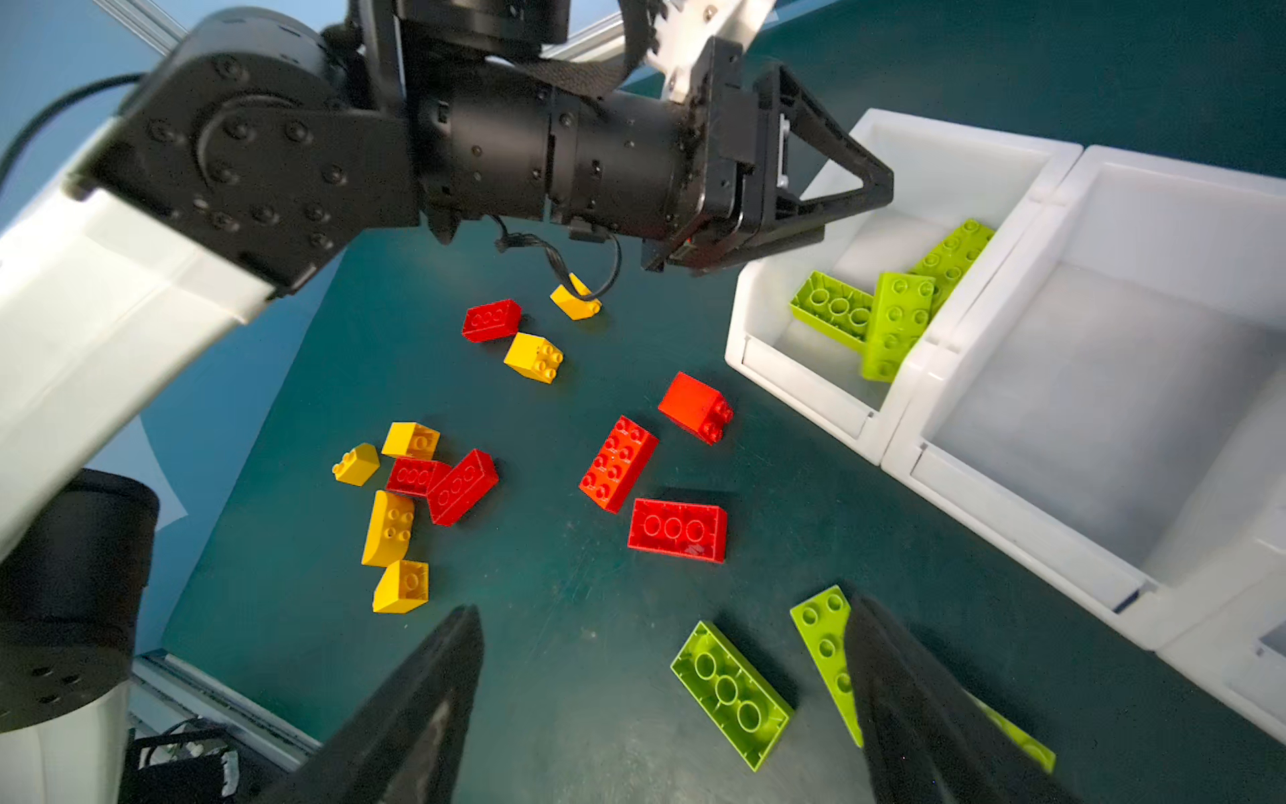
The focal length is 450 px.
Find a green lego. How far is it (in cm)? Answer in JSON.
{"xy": [743, 705], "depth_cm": 25.0}
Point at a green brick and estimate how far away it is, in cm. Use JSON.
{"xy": [828, 305], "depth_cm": 31.8}
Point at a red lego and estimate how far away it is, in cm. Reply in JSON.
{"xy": [627, 450], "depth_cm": 34.6}
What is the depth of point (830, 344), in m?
0.329
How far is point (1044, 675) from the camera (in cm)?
21.7
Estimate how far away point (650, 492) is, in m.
0.348
